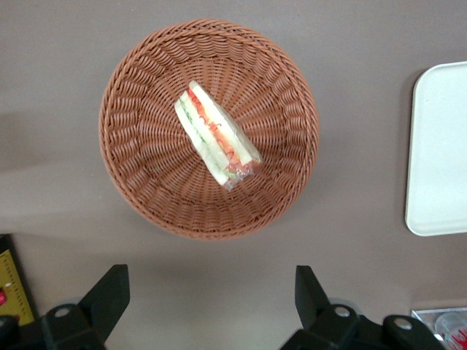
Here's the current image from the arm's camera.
Q1. Gripper needs to go left or right to reach the wicker basket located at (x=169, y=153)? Tell me briefly.
A1. Left, no doubt.

Q2. How far forward along the tool axis does the wicker basket located at (x=169, y=153) sit relative to the gripper's fingertips? Tell me briefly.
A2. 0.273 m or so.

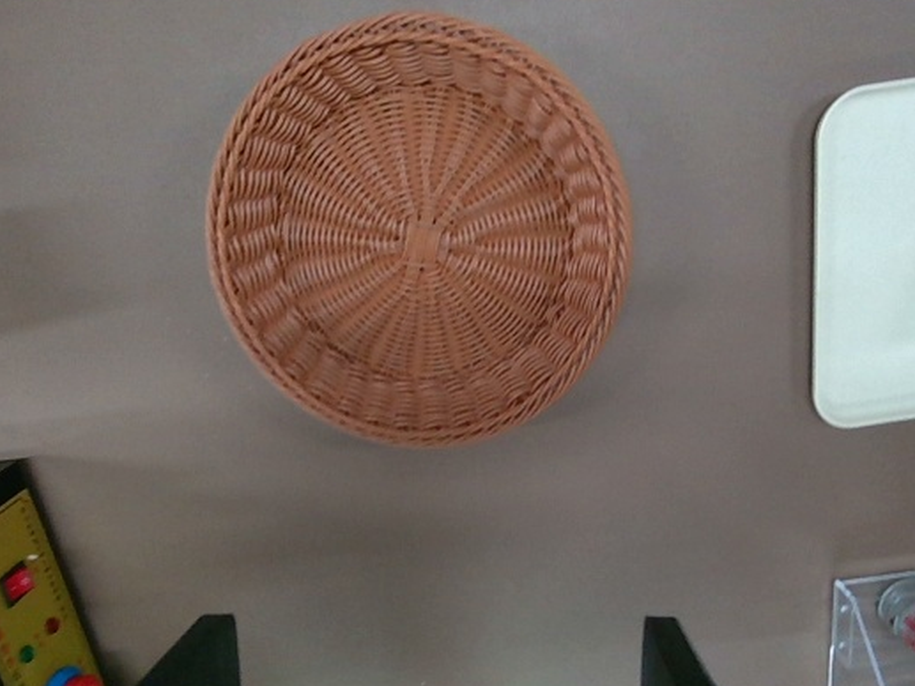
Q3. Gripper needs to go left or right to reach the empty basket located at (x=418, y=220)? Tell me briefly.
A3. Left, no doubt.

Q4. How far forward along the tool axis does the empty basket located at (x=418, y=220) sit relative to the gripper's fingertips? Tell me briefly.
A4. 0.373 m or so.

